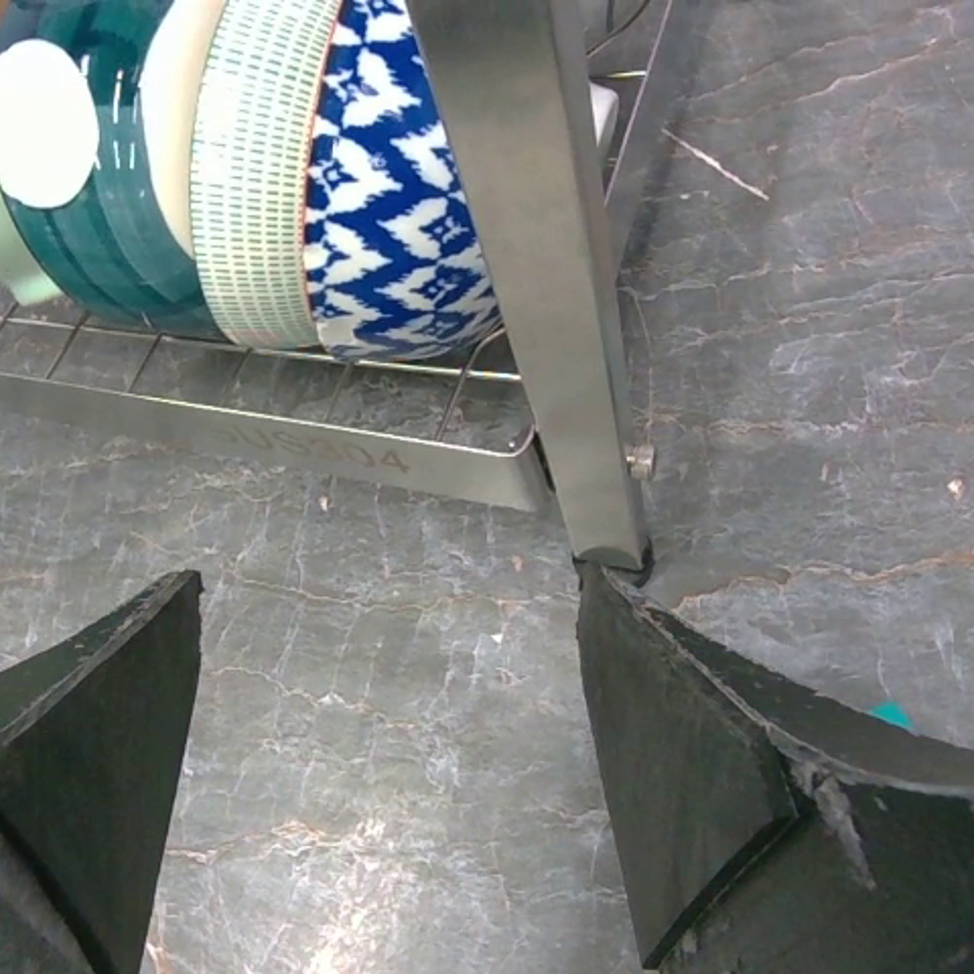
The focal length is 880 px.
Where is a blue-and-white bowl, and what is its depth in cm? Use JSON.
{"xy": [398, 283], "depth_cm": 20.4}
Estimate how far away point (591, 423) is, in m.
0.187
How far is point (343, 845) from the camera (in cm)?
24.9
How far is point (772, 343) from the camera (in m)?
0.278
